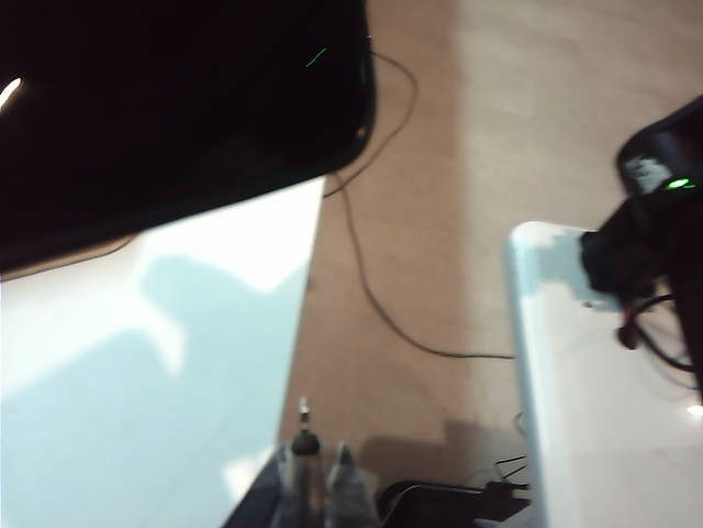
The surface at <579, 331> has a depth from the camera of thirty-eight centimetres.
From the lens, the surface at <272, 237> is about thirty-eight centimetres away.
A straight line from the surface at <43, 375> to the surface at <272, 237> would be seventeen centimetres long.
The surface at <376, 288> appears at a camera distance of one hundred twenty-eight centimetres.
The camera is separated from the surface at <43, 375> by twenty-nine centimetres.
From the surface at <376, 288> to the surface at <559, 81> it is one hundred thirty-two centimetres.
